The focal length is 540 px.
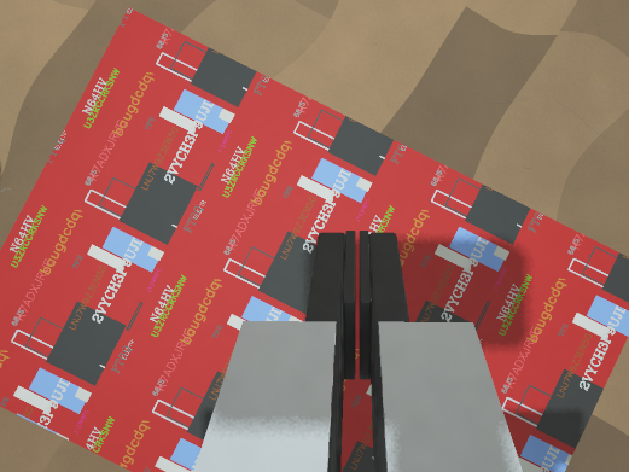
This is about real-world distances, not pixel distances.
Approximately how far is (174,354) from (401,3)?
0.535 feet

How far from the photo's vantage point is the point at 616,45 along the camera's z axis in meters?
0.213

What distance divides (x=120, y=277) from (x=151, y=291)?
0.041 feet

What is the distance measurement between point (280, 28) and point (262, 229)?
8.5 centimetres

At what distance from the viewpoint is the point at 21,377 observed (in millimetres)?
197

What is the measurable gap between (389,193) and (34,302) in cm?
13.3

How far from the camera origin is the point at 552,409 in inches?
7.53

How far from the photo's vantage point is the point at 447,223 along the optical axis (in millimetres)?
193

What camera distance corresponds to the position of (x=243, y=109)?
0.195 meters

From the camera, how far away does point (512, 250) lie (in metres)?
0.192

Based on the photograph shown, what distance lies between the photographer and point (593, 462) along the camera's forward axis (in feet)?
0.694

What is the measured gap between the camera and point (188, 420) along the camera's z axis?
0.195m

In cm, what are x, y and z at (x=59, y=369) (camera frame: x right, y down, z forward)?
(-9.0, 4.7, 19.6)

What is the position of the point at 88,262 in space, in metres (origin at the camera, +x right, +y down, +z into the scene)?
(-0.081, 0.009, 0.196)

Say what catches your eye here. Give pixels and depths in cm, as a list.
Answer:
- book [228, 237]: 19.5 cm
